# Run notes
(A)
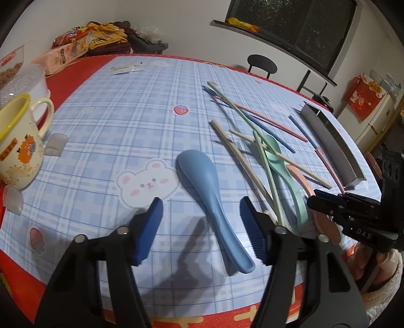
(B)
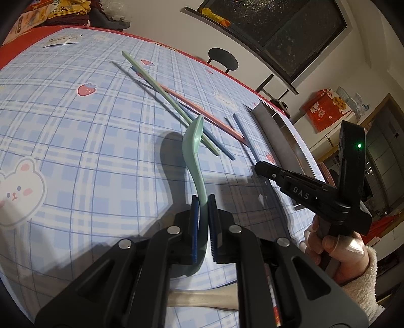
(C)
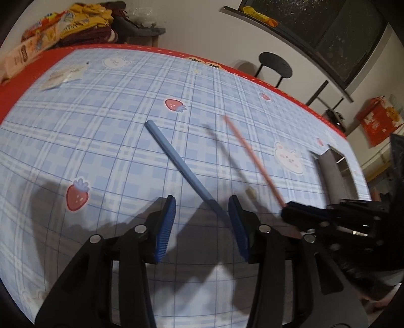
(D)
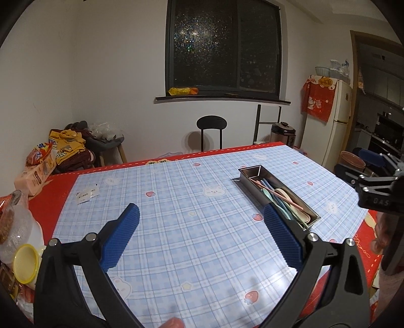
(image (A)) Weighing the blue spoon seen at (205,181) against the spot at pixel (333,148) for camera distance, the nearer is the blue spoon seen at (205,181).
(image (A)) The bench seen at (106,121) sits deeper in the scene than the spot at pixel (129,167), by 3.4 cm.
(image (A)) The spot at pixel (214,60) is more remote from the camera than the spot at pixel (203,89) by 76.3 cm.
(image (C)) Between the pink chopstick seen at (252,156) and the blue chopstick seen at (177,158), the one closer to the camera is the blue chopstick.
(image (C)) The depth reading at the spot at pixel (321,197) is 20.3 cm.
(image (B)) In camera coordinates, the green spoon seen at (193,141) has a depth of 12.9 cm.
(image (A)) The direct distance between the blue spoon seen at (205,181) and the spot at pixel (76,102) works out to 27.9 cm.
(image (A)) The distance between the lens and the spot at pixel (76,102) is 20.4 cm.
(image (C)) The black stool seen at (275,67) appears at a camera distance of 77.4 cm.
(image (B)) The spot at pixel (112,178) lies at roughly 10.7 cm from the camera.
